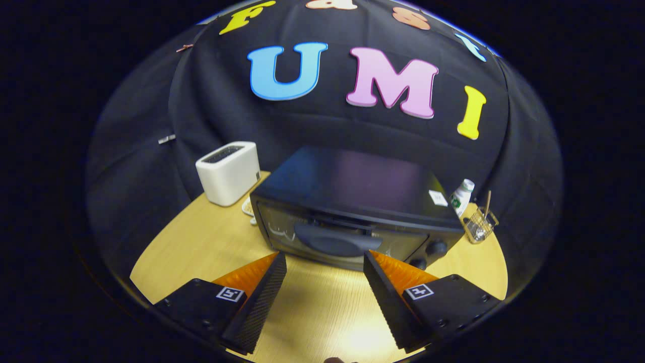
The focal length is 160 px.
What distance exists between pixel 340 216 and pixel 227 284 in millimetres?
154

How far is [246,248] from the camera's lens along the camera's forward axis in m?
0.317

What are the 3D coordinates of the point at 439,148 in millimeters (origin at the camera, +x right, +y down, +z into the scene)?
(542, -216, 640)

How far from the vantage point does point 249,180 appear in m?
0.495

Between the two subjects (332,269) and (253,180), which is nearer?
(332,269)

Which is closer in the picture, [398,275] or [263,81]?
[398,275]

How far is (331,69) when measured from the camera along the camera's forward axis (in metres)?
0.493

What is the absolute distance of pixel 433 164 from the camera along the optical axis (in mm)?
689

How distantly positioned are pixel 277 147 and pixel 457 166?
3.066 ft

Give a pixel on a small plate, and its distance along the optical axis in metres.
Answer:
(248,207), 0.434 metres

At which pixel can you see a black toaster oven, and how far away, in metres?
(353, 201), 0.221 metres

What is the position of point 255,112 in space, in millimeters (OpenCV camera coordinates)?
(-313, -381, 610)

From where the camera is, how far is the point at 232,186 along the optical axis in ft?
1.381

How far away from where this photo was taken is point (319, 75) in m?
0.512

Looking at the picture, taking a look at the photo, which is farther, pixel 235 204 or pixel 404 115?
pixel 404 115

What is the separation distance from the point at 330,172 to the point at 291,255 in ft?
0.687

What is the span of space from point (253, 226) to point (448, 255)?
512mm

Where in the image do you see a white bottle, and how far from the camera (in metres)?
(462, 197), 0.342 metres

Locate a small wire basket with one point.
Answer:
(480, 224)

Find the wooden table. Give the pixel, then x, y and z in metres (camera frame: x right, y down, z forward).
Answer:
[201,247], at (-0.307, 0.166, 0.292)

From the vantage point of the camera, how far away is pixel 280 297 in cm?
22.8

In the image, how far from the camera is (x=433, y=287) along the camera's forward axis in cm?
6.1

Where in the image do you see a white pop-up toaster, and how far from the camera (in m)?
(229, 171), 0.397 m
